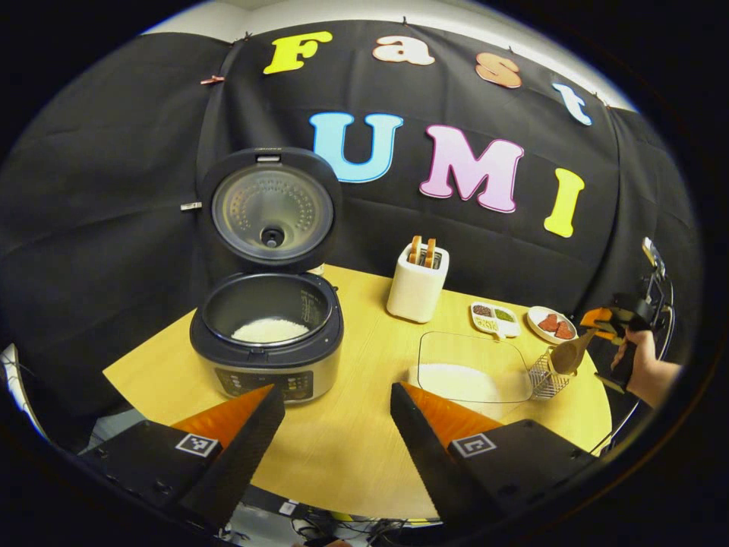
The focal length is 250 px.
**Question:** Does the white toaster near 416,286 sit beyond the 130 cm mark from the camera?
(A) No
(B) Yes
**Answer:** A

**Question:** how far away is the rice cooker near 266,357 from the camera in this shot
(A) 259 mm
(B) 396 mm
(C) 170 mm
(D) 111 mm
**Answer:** A

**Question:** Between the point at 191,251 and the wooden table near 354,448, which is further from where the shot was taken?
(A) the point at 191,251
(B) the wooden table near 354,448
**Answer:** A

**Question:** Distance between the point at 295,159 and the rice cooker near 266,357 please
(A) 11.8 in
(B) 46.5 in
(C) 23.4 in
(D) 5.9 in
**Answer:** A

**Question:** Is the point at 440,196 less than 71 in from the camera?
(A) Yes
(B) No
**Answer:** A

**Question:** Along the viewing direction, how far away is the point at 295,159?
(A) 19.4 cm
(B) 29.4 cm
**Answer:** B

